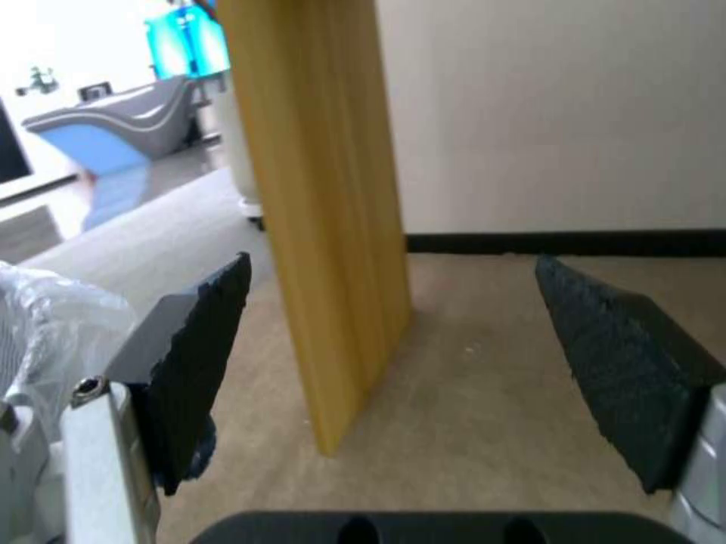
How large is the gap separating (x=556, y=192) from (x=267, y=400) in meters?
0.752

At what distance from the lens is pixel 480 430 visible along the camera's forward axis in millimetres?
572

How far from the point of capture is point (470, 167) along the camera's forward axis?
962 millimetres

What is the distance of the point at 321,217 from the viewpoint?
1.840 ft

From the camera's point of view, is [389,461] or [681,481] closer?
[681,481]

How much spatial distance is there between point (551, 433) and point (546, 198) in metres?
0.503

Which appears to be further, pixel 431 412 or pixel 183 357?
pixel 431 412

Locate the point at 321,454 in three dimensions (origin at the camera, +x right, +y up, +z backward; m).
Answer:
(-0.073, -0.225, -0.604)

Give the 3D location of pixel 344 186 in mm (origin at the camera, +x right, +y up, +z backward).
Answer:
(-36, 107, -614)

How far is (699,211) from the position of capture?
0.758 m

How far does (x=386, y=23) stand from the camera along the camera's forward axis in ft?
3.126

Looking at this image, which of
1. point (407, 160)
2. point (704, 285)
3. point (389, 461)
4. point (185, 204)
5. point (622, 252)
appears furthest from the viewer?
point (185, 204)

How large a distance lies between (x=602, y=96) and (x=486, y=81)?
245 millimetres

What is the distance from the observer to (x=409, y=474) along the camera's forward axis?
0.542 metres

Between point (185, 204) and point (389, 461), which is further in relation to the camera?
point (185, 204)

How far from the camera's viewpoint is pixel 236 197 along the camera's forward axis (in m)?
2.348

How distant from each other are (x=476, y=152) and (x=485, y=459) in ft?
2.000

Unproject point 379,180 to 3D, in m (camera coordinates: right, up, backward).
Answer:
(0.026, 0.134, -0.718)

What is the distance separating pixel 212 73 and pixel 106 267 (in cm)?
454.5

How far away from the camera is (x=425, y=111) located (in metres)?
0.975

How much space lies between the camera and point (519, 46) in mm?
826

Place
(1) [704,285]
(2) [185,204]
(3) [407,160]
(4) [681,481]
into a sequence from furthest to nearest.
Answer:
(2) [185,204], (3) [407,160], (1) [704,285], (4) [681,481]

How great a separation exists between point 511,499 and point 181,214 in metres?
2.344
